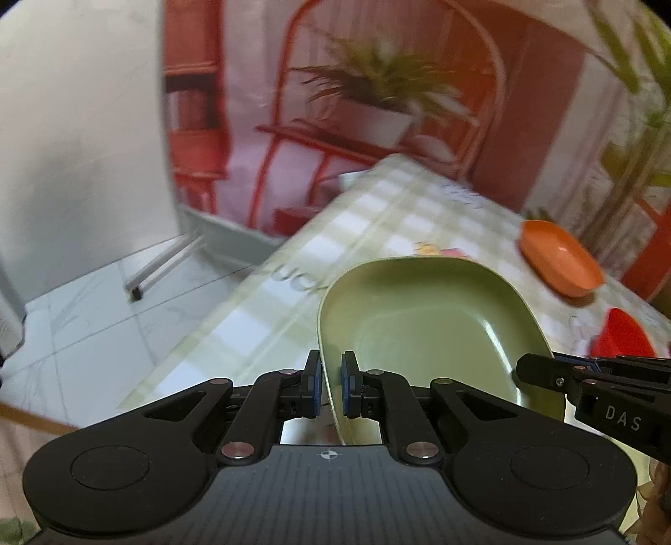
### Not the pixel distance, the real one: how far is the spot at <551, 340> from the spot at <206, 337>?
About 351 mm, straight-line.

### What distance separates the spot at <146, 91> from the camera?
654 mm.

### Please tell me the depth of the spot at <396, 436> as seen from the camera.
64 mm, roughly.

### Note to self: check how much farther the spot at <254, 152> is from the camera than the spot at <551, 340>.
That's about 363 mm.

### Checking: how far is the spot at <146, 91> from the spot at <254, 152>?
Close to 442 mm.

